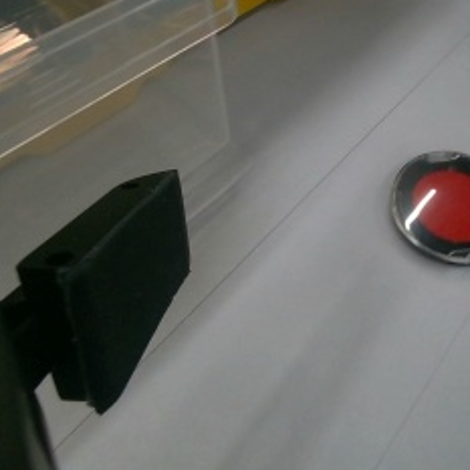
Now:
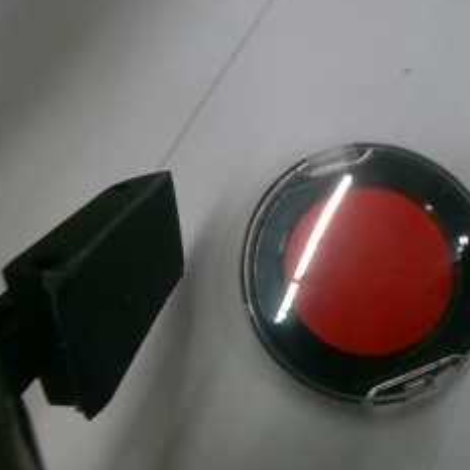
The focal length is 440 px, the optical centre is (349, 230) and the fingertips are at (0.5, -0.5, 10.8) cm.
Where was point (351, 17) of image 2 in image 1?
[452, 101]
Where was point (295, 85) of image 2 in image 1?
[421, 126]
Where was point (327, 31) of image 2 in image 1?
[439, 105]
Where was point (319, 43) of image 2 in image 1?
[435, 110]
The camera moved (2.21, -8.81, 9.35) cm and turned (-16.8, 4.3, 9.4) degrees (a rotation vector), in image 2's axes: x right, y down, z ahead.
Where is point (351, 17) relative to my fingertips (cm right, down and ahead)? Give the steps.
In image 1: (452, 101)
Lens distortion: small
Without the rotation = (452, 101) rotated by (16.8, -4.3, -9.4) degrees = (393, -69)
Shift in y = -69 - 17 = -86 px
Pixels from centre = -69 - 230 = -299 px
Depth = (focal length * move down - pixels from centre * move ahead) / shift = (440 * (-8.81) - (-299) * 9.35) / (-86) = (-3876.4 - (-2795.65)) / (-86) = -1080.75 / (-86) = 12.6 cm
Right of the camera = (x - centre x) * depth / focal length = (351 - 349) * 12.6 / 440 = 0.1 cm
Down from the camera = (y - centre y) * depth / focal length = (17 - 230) * 12.6 / 440 = -6.1 cm
From the fingertips = (right, down, depth) - fingertips = (0.1, -6.1, 12.6) - (0.5, -0.5, 10.8) = (-0.4, -5.6, 1.8) cm
Is that point where the fingertips would close? no
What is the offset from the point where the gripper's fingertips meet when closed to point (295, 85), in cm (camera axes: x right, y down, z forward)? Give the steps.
In image 1: (421, 126)
Lens distortion: small
Without the rotation = (421, 126) rotated by (16.8, -4.3, -9.4) degrees = (363, -32)
Shift in y = -32 - 85 = -117 px
Pixels from centre = -32 - 230 = -262 px
Depth = (focal length * move down - pixels from centre * move ahead) / shift = (440 * (-8.81) - (-262) * 9.35) / (-117) = (-3876.4 - (-2449.7)) / (-117) = -1426.7 / (-117) = 12.2 cm
Right of the camera = (x - centre x) * depth / focal length = (295 - 349) * 12.2 / 440 = -1.5 cm
Down from the camera = (y - centre y) * depth / focal length = (85 - 230) * 12.2 / 440 = -4.0 cm
From the fingertips = (right, down, depth) - fingertips = (-1.5, -4.0, 12.2) - (0.5, -0.5, 10.8) = (-2.0, -3.5, 1.4) cm
Is that point where the fingertips would close? no
